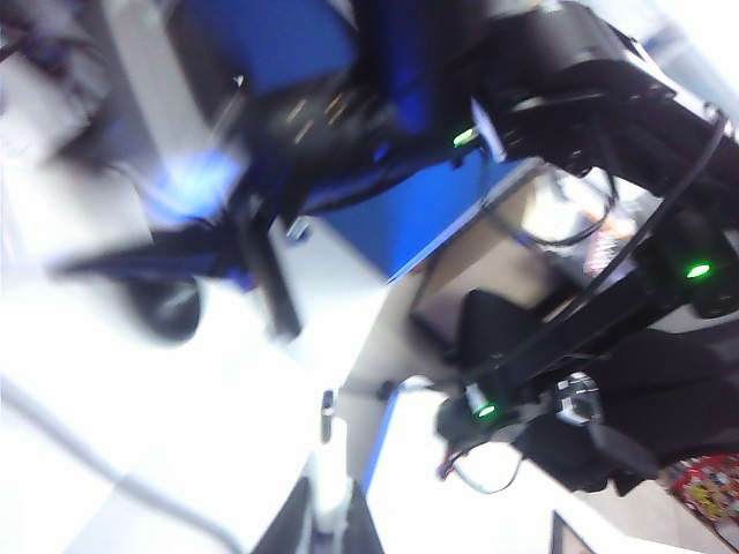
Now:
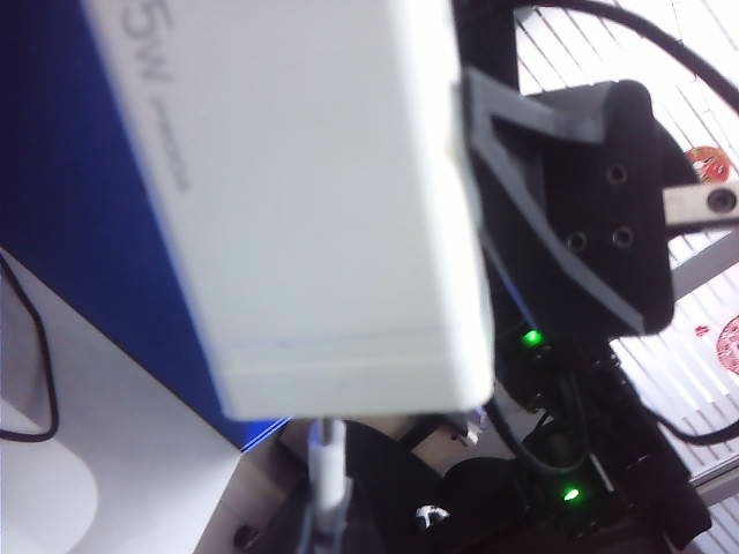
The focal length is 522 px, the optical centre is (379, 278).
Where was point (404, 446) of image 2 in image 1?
[534, 314]
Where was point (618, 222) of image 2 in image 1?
out of view
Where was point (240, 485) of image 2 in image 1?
[382, 348]
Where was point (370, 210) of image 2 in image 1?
out of view
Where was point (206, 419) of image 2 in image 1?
[355, 254]
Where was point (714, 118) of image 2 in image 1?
out of view
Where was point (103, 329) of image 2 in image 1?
hidden
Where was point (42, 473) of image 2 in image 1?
hidden
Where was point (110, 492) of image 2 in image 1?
hidden
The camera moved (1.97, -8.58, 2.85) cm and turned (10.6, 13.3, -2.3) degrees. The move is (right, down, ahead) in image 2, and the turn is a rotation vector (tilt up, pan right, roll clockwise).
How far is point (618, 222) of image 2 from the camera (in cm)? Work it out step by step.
Match in image 1: out of view, so can't triangulate
Depth by eye: about 12.8 cm
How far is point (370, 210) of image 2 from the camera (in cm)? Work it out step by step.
Match in image 1: out of view, so can't triangulate
Depth by eye: about 6.8 cm
